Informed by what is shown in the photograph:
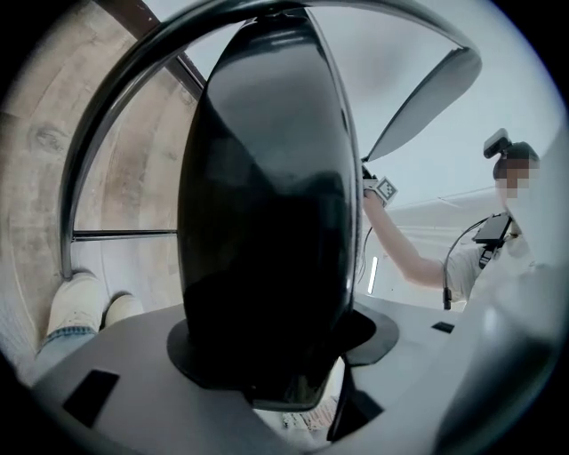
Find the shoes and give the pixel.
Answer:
(76,298)

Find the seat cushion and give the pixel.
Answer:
[262,223]

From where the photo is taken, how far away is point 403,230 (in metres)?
2.224
